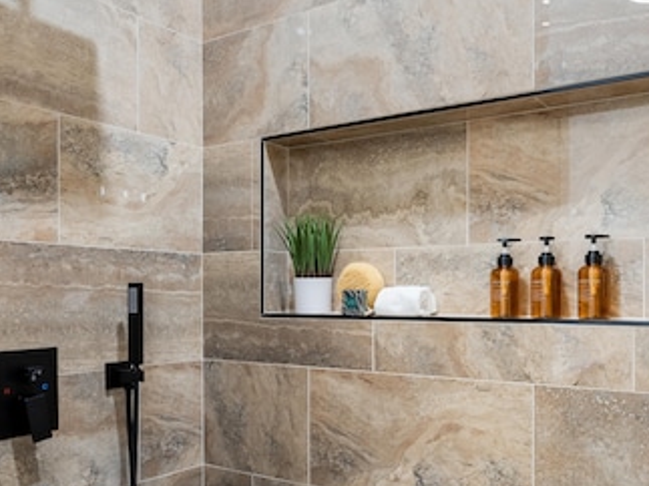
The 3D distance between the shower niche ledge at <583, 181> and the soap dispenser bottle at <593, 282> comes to 0.23 m.
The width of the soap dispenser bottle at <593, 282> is 0.06 m.
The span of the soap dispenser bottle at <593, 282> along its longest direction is 0.18 m.
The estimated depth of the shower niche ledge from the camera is 1.74 m.
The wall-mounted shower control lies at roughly 1.75 m from the camera.
